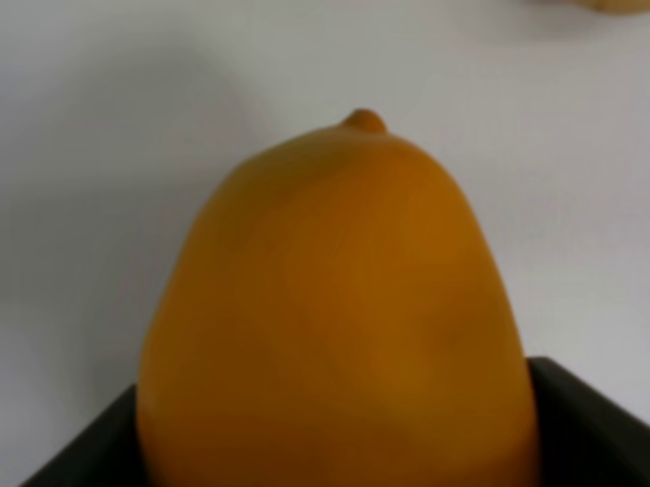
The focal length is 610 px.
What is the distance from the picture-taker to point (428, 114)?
0.190 meters

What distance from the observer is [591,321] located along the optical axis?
207 millimetres

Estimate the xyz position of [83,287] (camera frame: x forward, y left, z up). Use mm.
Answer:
(180, 72, -12)

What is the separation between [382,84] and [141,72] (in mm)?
70

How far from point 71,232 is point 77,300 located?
2.0cm

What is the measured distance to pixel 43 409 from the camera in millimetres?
182

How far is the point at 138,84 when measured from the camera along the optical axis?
17.6 cm

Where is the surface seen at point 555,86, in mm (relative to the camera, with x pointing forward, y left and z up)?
(195, -70, 51)

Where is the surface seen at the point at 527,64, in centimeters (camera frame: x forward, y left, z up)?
(19.3, -6.1, 5.7)

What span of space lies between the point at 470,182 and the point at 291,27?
0.235 feet

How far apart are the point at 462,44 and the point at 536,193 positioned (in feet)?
0.172

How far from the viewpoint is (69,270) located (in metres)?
0.179

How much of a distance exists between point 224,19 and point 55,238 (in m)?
0.079

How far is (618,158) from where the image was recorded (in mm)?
201

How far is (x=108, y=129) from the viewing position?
0.176m

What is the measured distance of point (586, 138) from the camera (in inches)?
7.83

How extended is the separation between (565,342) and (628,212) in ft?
0.155

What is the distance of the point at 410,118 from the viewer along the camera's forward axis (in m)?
0.189
